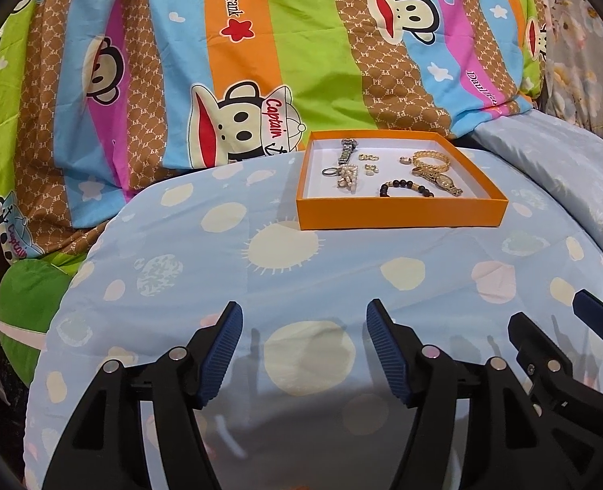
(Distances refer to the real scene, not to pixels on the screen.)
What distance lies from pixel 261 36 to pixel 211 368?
1.735 feet

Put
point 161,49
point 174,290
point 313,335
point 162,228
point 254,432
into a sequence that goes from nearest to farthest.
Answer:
1. point 254,432
2. point 313,335
3. point 174,290
4. point 162,228
5. point 161,49

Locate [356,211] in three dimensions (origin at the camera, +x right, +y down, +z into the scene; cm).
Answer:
(4.6, -2.8, 20.0)

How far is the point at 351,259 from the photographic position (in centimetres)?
18.9

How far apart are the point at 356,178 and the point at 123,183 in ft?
1.54

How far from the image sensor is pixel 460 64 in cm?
38.4

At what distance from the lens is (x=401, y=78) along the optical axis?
0.38 metres

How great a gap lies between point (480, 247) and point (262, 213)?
8.34 inches

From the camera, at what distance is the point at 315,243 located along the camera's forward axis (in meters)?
0.21

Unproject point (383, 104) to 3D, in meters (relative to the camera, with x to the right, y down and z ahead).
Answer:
(0.157, -0.266, 0.399)

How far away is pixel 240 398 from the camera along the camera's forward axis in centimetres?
12.0

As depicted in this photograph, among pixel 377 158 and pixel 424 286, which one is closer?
pixel 424 286

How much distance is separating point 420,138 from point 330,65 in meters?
0.22

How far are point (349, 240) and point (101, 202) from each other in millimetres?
521

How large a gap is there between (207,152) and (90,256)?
0.27 m

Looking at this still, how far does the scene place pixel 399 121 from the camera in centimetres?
38.4

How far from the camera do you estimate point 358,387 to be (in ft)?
0.39

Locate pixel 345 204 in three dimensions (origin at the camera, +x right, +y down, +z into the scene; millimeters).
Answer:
(36, -33, 198)

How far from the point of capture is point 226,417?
111 mm

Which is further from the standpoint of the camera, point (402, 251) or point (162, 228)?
point (162, 228)

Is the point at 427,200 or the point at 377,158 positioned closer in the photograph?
the point at 427,200

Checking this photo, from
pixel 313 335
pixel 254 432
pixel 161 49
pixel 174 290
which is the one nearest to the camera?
pixel 254 432

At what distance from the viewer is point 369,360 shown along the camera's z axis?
12.9cm
